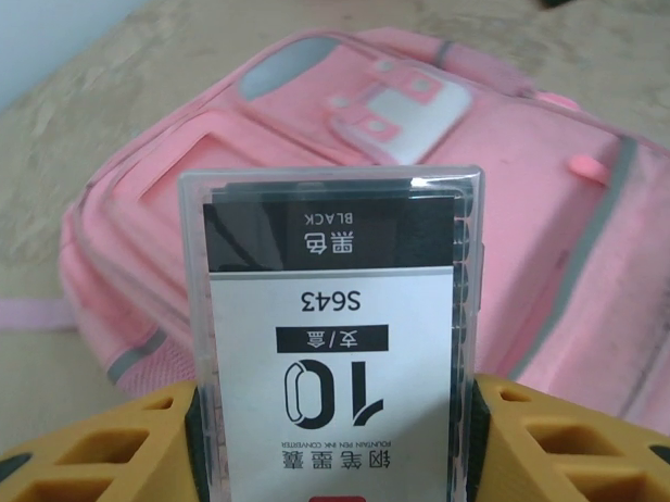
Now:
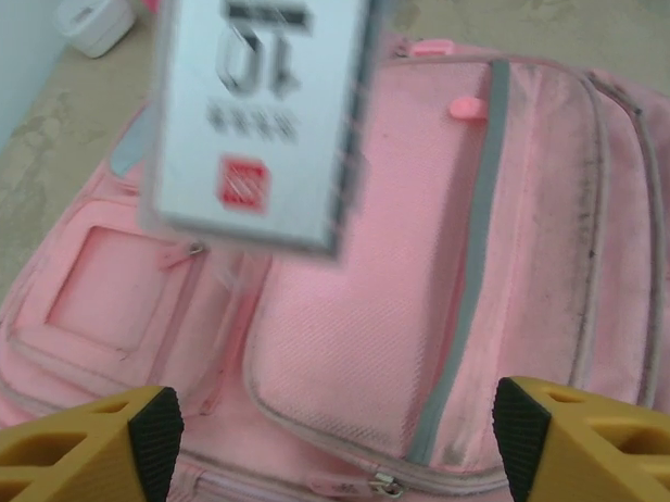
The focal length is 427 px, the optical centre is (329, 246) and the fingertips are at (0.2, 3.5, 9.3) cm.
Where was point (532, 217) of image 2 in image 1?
[617, 280]
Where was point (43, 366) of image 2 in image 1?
[129, 237]
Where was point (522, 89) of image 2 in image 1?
[643, 170]
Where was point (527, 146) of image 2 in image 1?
[631, 219]
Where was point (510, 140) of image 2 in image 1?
[621, 210]
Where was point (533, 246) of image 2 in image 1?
[612, 303]
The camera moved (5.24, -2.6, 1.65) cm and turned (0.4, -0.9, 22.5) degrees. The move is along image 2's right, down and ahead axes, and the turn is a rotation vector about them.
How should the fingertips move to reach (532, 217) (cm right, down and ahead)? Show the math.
Match in image 1: (617, 280)
Lens distortion: small
Corrected for the turn = (617, 280) rotated by (-0.4, 0.9, -22.5) degrees = (618, 168)
Disparity in x = 618 − 532 = 86 px
Pixels from centre = 618 − 329 = 289 px
Depth = (focal length × move right − pixels from centre × move ahead) ÷ disparity = (427 × 5.24 − 289 × 1.65) ÷ 86 = (2237.48 − 476.85) ÷ 86 = 1760.63 ÷ 86 = 20.5 cm
Right of the camera = (x − centre x) × depth ÷ focal length = (532 − 329) × 20.5 ÷ 427 = 9.7 cm
Down from the camera = (y − centre y) × depth ÷ focal length = (217 − 246) × 20.5 ÷ 427 = -1.4 cm
Offset = (right, down, depth) − fingertips = (9.7, -1.4, 20.5) − (0.2, 3.5, 9.3) = (9.5, -4.9, 11.2) cm
Between the fingers? no
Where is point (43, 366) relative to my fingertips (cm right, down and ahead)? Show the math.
Match in image 1: (129, 237)
Lens distortion: small
Corrected for the turn = (129, 237) rotated by (-0.4, 0.9, -22.5) degrees = (149, 315)
Disparity in x = 149 − 43 = 106 px
Pixels from centre = 149 − 329 = -180 px
Depth = (focal length × move right − pixels from centre × move ahead) ÷ disparity = (427 × 5.24 − (-180) × 1.65) ÷ 106 = (2237.48 − (-297)) ÷ 106 = 2534.48 ÷ 106 = 23.9 cm
Right of the camera ≈ -16.2 cm
Down from the camera ≈ 6.8 cm
Offset = (right, down, depth) − fingertips = (-16.2, 6.8, 23.9) − (0.2, 3.5, 9.3) = (-16.4, 3.3, 14.6) cm
Between the fingers? no
